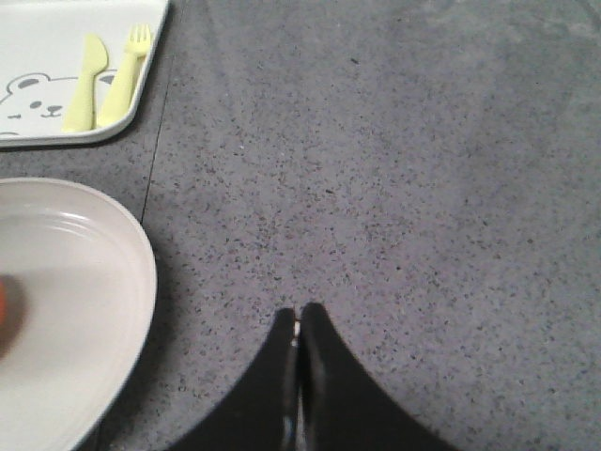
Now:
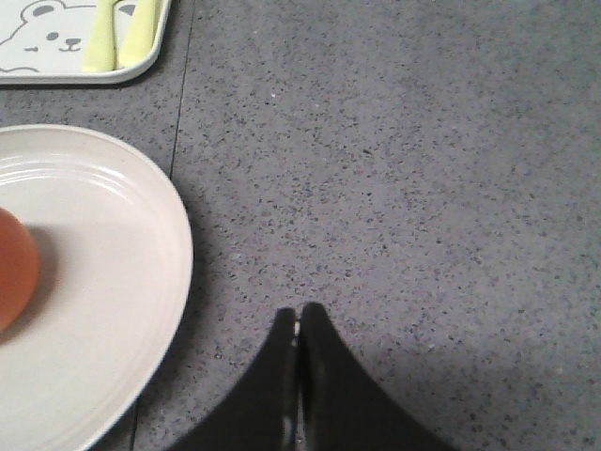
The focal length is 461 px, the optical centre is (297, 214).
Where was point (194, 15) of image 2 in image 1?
[170, 82]
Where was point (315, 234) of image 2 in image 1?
[280, 267]
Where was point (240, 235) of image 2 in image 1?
[207, 272]
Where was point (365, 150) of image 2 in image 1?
[328, 190]
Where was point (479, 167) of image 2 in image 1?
[435, 201]
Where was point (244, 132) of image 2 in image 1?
[214, 179]
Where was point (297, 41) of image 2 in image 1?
[264, 101]
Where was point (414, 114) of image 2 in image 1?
[373, 157]
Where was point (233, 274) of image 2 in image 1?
[199, 309]
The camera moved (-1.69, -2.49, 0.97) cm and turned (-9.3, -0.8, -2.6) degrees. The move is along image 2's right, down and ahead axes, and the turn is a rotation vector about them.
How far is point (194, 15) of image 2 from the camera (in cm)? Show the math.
In image 1: (170, 82)
Lens distortion: small
Without the rotation = (170, 82) rotated by (9.3, 0.8, 2.6) degrees = (177, -9)
Shift in y = -9 - 15 = -24 px
Pixels from centre = -9 - 214 = -223 px
Depth = (focal length · move down - pixels from centre · move ahead) / shift = (461 · (-2.49) - (-223) · 0.97) / (-24) = (-1147.89 - (-216.31)) / (-24) = -931.58 / (-24) = 38.8 cm
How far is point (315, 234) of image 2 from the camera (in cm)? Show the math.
In image 1: (280, 267)
Lens distortion: small
Without the rotation = (280, 267) rotated by (9.3, 0.8, 2.6) degrees = (286, 191)
Shift in y = 191 - 234 = -43 px
Pixels from centre = 191 - 214 = -23 px
Depth = (focal length · move down - pixels from centre · move ahead) / shift = (461 · (-2.49) - (-23) · 0.97) / (-43) = (-1147.89 - (-22.31)) / (-43) = -1125.58 / (-43) = 26.2 cm
